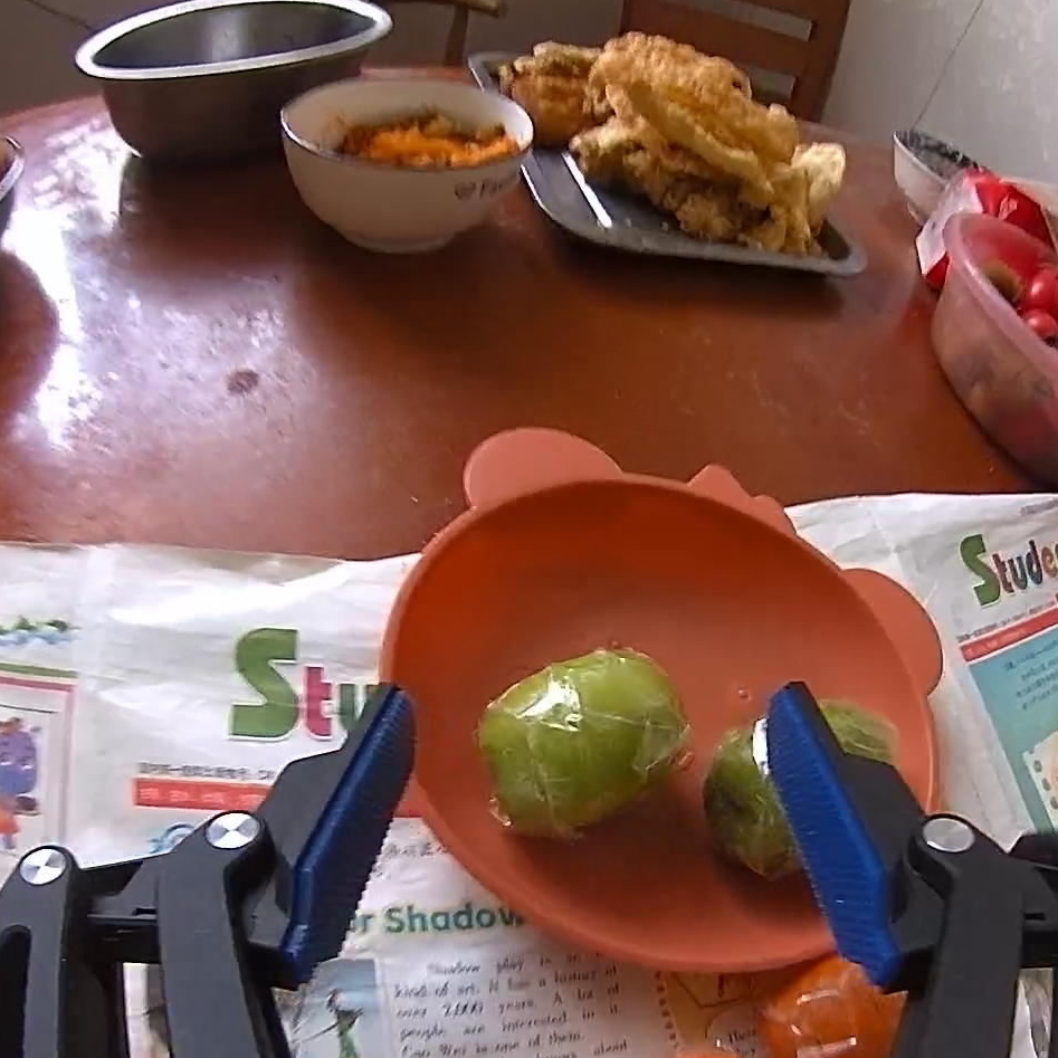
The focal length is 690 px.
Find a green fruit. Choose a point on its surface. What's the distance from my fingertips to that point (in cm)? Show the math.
Where the fingertips would meet: at (585, 713), depth ≈ 13.1 cm
Green fruit: at (584, 733), depth ≈ 14.2 cm
Ahead = object depth − fingertip depth = 14.2 − 13.1 = 1.1 cm
Right of the fingertips ≈ 0.0 cm
Down from the fingertips ≈ 0.8 cm
Distance = √(ahead² + right² + down²) = √(1.1² + 0.0² + 0.8²) = 1.4 cm
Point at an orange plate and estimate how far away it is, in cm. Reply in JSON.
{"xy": [565, 556], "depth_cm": 20.3}
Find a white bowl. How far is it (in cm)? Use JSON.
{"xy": [385, 208], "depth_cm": 24.9}
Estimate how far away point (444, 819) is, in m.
0.14
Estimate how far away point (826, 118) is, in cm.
101.5
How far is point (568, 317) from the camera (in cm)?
29.0
